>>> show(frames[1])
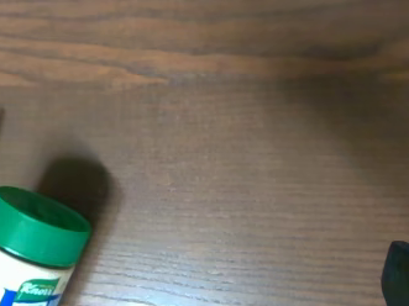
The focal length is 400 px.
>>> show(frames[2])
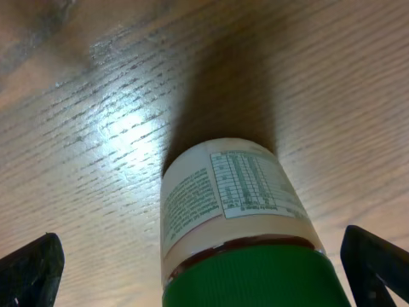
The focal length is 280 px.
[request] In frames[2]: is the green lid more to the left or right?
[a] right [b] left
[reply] a
